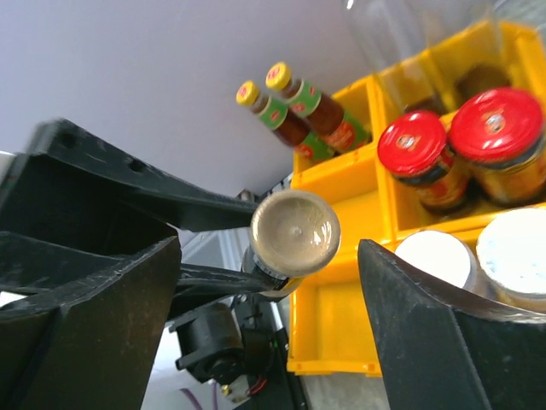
The yellow bin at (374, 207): still ahead of the fingertips after they advance 4.7 inches in the direction they face? Write 1 for yes and 0 for no.
1

How far forward must the end effector still travel before its fingertips draw level with the red-lidded jar at (414, 151)? Roughly is fine. Use a full sentence.
Counting only the direction the gripper points, the red-lidded jar at (414, 151) is ahead of the jaw tips by 6 inches.

Work out how far left or right the red-lidded jar at (414, 151) is from the claw. Roughly is fine. Use a full sentence.
For the fingers to line up with the red-lidded jar at (414, 151), the hand should shift 5 inches to the right.

sideways offset the yellow bin vs gripper
Roughly is fine. Use a full sentence.
To line the gripper up with the yellow bin, it needs to move 5 inches to the right.

